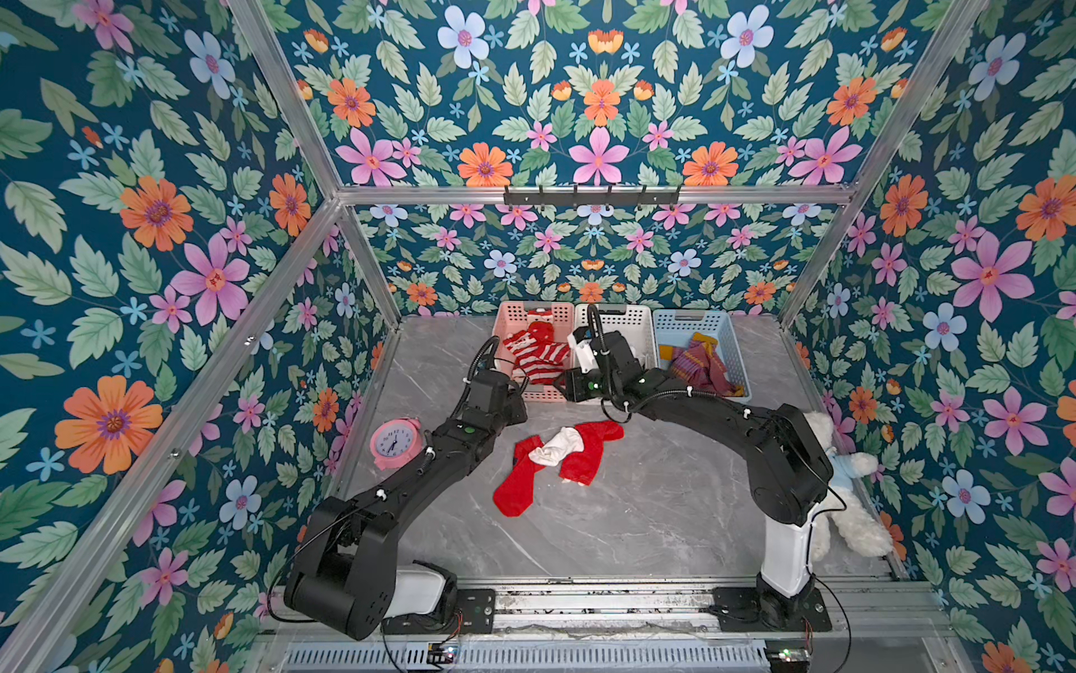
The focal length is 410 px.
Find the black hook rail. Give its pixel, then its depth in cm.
(672, 199), 93.7 cm
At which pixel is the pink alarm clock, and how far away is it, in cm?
(392, 440), 94.3 cm
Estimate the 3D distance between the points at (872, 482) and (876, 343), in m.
0.314
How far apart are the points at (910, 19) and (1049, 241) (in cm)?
45.1
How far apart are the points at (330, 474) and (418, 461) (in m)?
0.556
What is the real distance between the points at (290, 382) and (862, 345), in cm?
126.3
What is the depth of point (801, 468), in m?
0.528
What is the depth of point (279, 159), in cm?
79.8
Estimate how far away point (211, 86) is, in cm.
65.1
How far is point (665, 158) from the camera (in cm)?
90.0
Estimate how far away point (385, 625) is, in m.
0.739
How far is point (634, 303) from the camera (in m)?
1.218
